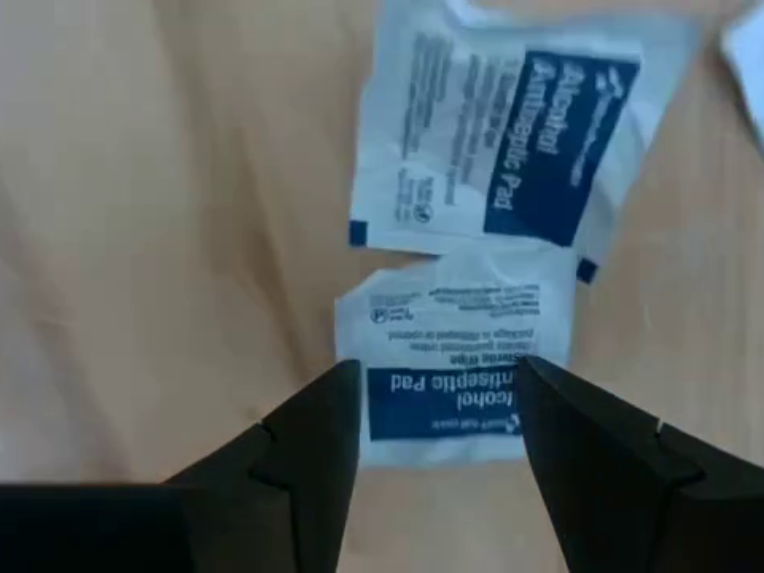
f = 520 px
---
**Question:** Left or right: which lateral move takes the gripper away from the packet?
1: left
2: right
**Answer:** 1: left

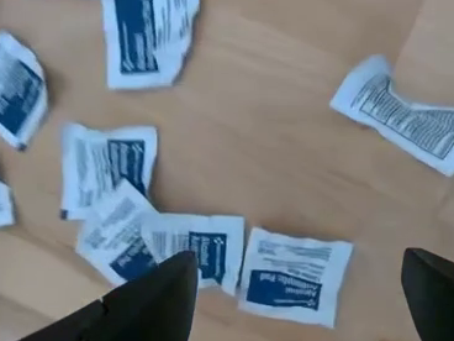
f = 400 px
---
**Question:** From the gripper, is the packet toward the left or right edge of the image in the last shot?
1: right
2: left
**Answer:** 1: right

